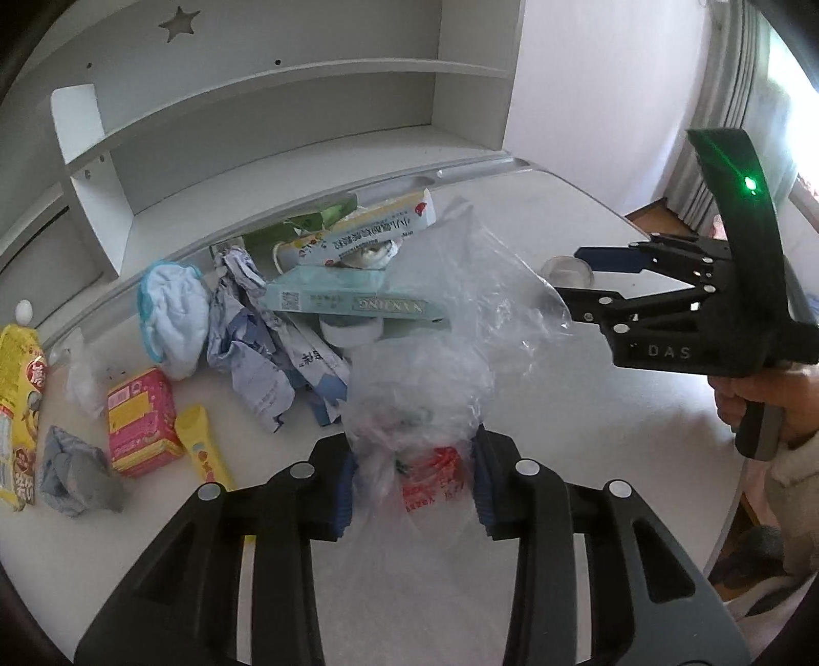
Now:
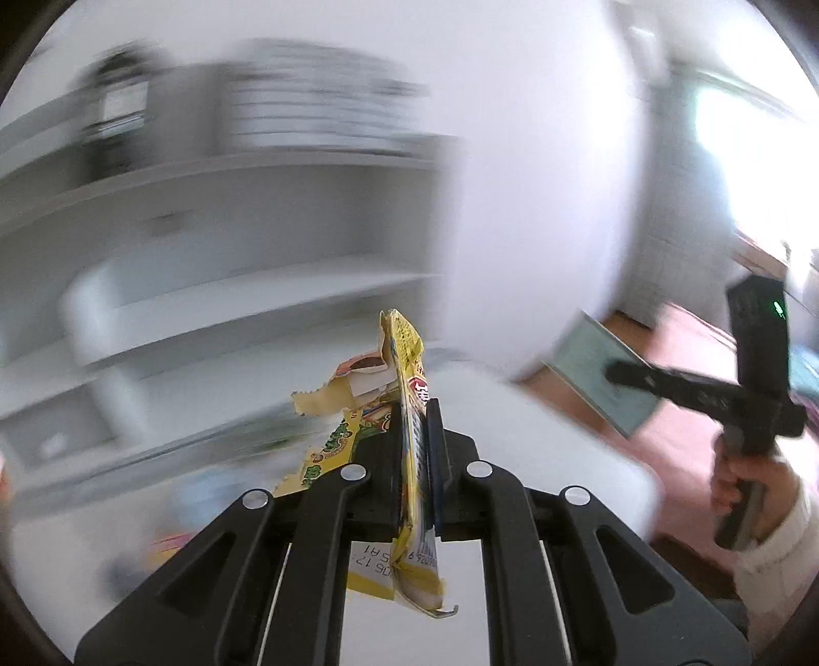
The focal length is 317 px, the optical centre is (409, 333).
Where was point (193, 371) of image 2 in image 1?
[205, 186]
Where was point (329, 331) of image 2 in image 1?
[375, 137]
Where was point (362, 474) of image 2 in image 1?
on the gripper
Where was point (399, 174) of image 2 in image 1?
out of view
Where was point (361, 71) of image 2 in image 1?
out of view
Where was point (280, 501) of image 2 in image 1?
on the gripper
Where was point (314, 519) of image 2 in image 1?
on the gripper
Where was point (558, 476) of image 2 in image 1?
hidden
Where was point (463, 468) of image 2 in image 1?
on the gripper
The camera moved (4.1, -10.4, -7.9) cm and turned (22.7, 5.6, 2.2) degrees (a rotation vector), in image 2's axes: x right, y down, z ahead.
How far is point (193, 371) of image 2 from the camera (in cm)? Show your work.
In image 1: (205, 186)
Lens distortion: too large to triangulate
Depth ≈ 39.5 cm
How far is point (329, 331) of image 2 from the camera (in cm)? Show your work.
In image 1: (375, 137)
Lens distortion: too large to triangulate
Depth ≈ 53.8 cm
